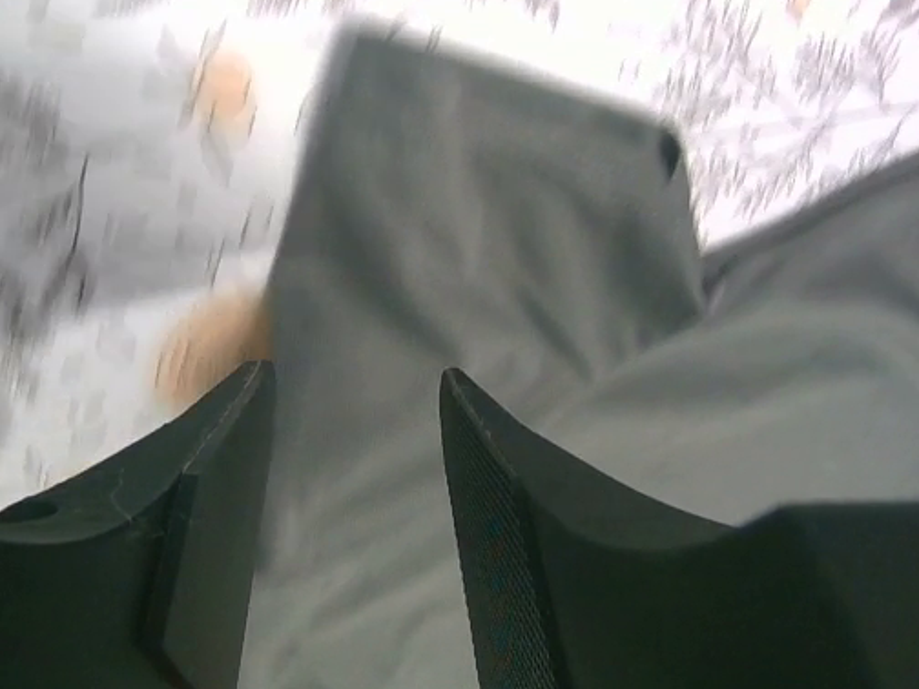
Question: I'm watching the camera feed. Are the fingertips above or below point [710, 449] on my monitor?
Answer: Above.

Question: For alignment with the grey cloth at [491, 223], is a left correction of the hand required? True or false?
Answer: False.

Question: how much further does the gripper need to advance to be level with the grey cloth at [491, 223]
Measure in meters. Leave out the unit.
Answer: 0.057

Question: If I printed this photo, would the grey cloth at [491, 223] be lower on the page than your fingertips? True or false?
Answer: False.

